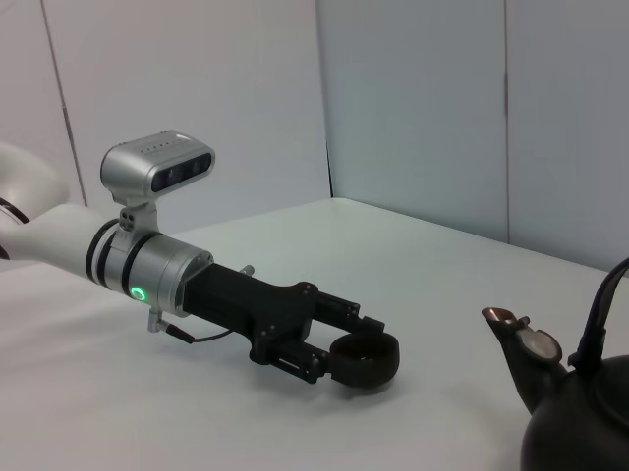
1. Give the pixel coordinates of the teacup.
<364, 358>
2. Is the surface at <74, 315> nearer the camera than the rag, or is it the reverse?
not in view
